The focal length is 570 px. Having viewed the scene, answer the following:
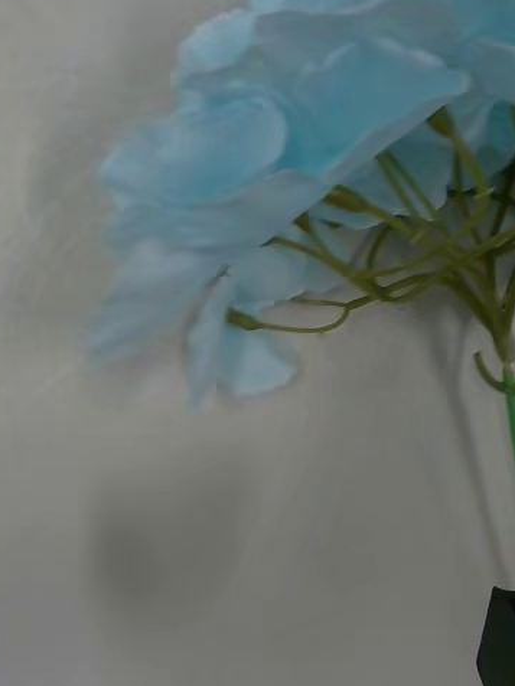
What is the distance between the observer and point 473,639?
0.622 feet

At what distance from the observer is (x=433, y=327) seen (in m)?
0.166

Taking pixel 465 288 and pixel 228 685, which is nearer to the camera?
pixel 465 288

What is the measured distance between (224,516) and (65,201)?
0.323ft

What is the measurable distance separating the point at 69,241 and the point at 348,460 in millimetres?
100

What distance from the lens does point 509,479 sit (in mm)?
181

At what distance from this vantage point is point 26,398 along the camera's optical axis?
0.149 m

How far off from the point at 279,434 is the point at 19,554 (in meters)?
0.080

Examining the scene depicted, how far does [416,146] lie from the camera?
12.8 centimetres

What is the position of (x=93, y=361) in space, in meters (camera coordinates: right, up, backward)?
(-0.044, -0.005, -0.151)

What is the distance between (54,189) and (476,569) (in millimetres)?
171

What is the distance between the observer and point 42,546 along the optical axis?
0.158 m

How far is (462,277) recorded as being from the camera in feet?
0.502

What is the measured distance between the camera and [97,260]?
0.479 ft

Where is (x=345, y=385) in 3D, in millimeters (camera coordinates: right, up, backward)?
(25, -12, -165)

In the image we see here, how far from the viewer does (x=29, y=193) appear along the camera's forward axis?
0.140 meters

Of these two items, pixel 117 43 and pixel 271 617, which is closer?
pixel 117 43

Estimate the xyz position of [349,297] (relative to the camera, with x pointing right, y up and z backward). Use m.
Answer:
(0.026, 0.013, -0.160)

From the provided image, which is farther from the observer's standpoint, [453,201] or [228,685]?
[228,685]

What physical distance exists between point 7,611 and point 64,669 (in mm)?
25
